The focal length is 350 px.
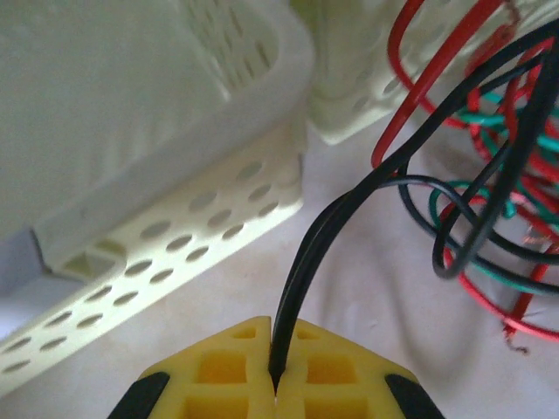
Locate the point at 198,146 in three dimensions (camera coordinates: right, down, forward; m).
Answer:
(-0.014, -0.012, 0.064)

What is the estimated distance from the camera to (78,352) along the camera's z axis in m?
0.138

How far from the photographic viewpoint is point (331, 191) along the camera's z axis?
145mm

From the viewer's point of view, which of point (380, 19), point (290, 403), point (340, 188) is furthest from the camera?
point (340, 188)

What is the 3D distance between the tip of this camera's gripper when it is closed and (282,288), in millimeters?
40

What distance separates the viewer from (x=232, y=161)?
82 millimetres

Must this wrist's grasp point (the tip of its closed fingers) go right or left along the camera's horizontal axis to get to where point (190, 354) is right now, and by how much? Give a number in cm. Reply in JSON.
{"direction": "left", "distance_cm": 1.8}

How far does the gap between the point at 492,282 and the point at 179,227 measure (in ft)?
0.356

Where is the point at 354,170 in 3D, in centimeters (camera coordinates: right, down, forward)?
(3.4, -1.8, 14.6)

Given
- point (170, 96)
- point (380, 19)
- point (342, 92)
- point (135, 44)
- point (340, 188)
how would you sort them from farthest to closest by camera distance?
point (135, 44) > point (170, 96) > point (340, 188) > point (342, 92) > point (380, 19)

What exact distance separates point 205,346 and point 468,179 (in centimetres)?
11.8

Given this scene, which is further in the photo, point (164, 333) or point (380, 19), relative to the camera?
point (164, 333)

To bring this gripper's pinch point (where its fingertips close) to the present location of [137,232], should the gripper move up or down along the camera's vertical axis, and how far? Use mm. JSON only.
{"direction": "up", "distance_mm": 29}

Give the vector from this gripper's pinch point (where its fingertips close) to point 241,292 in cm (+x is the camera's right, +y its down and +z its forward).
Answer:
(-1.3, -0.3, 4.1)

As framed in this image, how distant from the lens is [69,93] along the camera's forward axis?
0.625 ft

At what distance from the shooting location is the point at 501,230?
12.6cm

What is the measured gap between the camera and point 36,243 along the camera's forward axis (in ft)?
0.199

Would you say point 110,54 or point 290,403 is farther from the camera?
point 110,54

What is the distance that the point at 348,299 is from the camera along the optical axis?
0.127 meters

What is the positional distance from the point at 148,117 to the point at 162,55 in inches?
1.63

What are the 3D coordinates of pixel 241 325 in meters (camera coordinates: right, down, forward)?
(-0.008, 0.028, 0.086)

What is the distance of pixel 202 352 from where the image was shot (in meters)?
0.072

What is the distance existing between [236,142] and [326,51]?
0.173 ft

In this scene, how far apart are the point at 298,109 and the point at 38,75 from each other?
0.678 ft

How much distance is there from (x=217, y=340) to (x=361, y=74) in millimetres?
94

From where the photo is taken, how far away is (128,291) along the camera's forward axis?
11.5 cm

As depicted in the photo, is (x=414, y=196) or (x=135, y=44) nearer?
(x=414, y=196)
